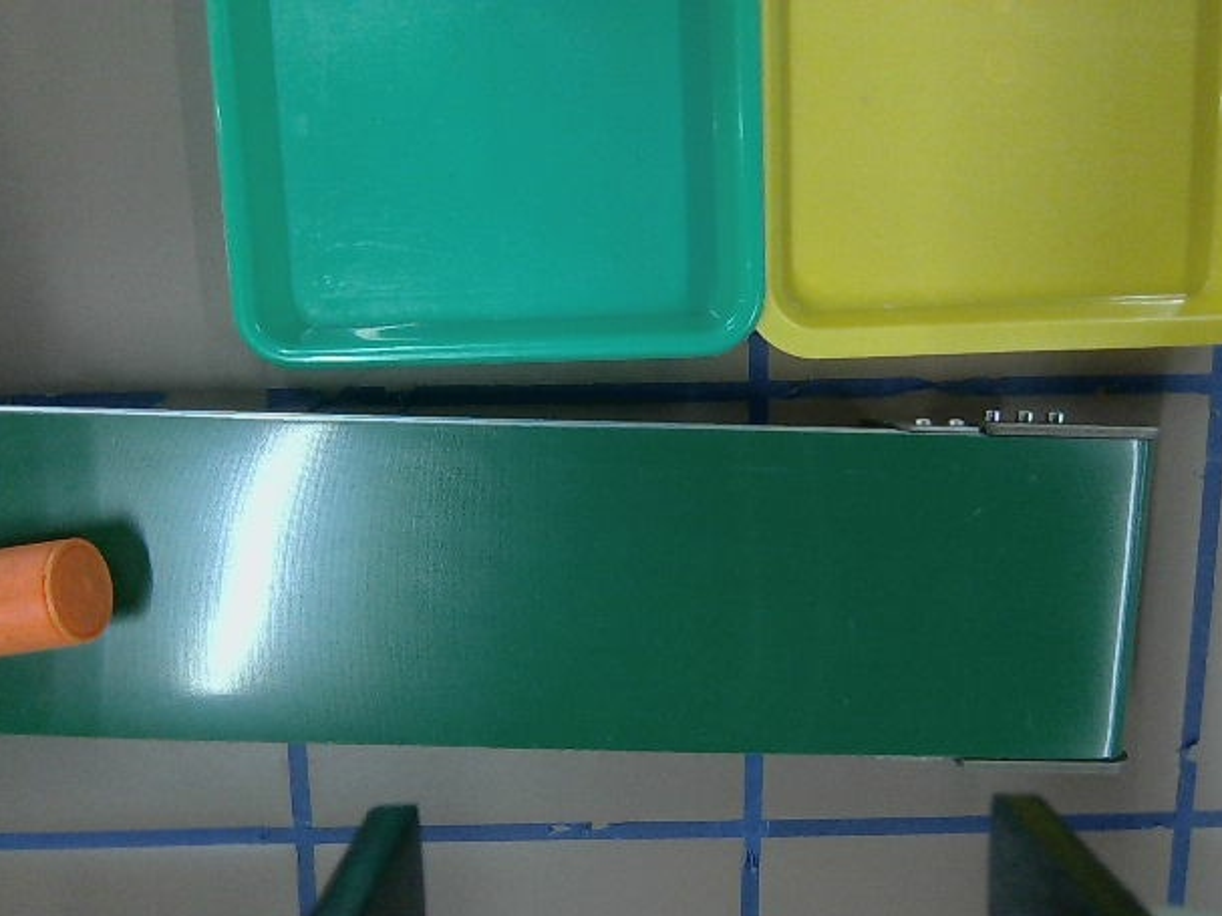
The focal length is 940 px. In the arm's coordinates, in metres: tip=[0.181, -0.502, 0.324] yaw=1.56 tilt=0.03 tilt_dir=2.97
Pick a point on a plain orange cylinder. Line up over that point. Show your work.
Plain orange cylinder: pixel (47, 592)
Spot straight below the gripper: (656, 565)
Offset right in the picture ≈ -0.253 m
Offset up in the picture ≈ -0.002 m
Picture right, in the arm's axes = (cos(yaw), sin(yaw)) = (cos(1.56), sin(1.56)) = (0.011, 1.000)
Picture up, in the arm's axes = (-sin(yaw), cos(yaw)) = (-1.000, 0.011)
Move = offset right × picture right + offset up × picture up = -0.253 × (0.011, 1.000) + (-0.002) × (-1.000, 0.011) = (-0.001, -0.253) m
New position = tip + move = (0.181, -0.502) + (-0.001, -0.253) = (0.180, -0.755) m
Distance to move = √((-0.001)² + (-0.253)²) = 0.253 m
Lined up already (within 0.02 m)? 0.253 ≥ 0.02, so no
